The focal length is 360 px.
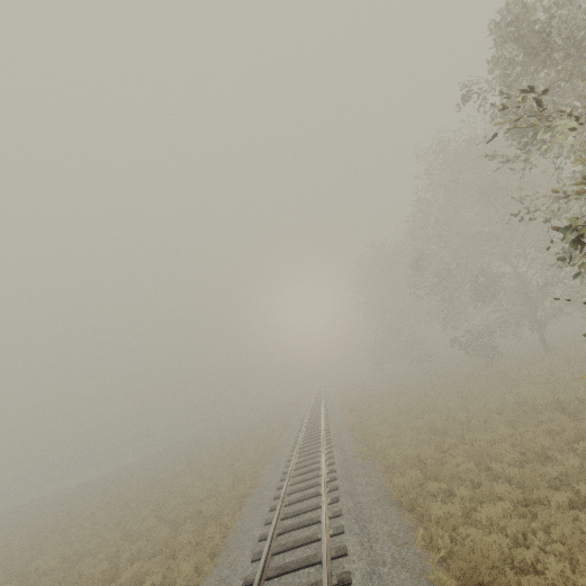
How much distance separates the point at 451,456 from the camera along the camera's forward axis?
13.5 meters

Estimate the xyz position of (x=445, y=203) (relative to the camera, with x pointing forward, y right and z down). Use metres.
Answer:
(28.18, 11.67, -6.71)

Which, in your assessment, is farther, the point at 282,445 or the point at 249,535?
the point at 282,445

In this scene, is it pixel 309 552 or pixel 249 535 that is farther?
pixel 249 535

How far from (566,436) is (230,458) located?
22.4 metres

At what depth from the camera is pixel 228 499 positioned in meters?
15.7

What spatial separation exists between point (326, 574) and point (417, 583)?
1714mm

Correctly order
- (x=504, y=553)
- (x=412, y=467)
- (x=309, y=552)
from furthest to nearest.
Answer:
(x=412, y=467) > (x=309, y=552) > (x=504, y=553)

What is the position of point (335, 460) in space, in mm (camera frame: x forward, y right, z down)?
(15551, 1884, 7521)

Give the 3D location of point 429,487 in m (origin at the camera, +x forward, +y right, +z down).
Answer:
(10.21, 3.97, 5.73)

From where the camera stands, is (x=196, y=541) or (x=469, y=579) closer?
(x=469, y=579)

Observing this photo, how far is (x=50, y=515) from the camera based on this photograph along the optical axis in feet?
89.3

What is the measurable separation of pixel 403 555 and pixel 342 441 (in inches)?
493

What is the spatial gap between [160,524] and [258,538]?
25.4 feet

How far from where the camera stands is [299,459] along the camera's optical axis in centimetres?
1793

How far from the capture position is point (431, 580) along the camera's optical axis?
629 cm

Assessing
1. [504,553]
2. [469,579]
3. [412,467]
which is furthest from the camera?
[412,467]

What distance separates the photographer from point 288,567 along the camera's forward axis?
782 cm

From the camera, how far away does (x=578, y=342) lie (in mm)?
26952
